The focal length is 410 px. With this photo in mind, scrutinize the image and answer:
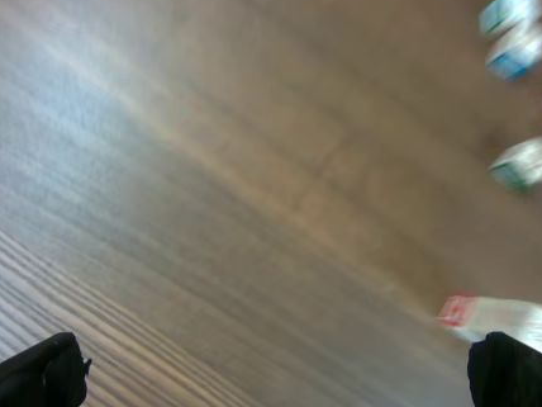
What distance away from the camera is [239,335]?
31.5cm

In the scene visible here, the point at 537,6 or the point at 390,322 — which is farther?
the point at 537,6

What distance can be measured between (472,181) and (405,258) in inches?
3.89

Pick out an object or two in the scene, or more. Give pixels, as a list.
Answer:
- tower (507, 322)

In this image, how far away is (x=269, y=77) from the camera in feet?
1.14

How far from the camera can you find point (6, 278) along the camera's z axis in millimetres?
292

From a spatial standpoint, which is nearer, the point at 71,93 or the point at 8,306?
the point at 8,306

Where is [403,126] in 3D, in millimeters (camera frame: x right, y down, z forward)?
(119, -69, 365)

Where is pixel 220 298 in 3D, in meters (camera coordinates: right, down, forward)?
(-0.038, 0.073, 0.316)

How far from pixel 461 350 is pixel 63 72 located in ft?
1.29

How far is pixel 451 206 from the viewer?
1.190 ft

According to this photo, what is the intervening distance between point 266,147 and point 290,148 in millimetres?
20

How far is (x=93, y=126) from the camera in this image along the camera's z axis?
12.50 inches

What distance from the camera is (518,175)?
1.175 ft

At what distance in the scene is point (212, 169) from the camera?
1.080ft

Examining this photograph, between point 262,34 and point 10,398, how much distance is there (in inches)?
13.15

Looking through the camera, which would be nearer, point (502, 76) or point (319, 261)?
point (319, 261)

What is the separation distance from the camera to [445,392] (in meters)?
0.34
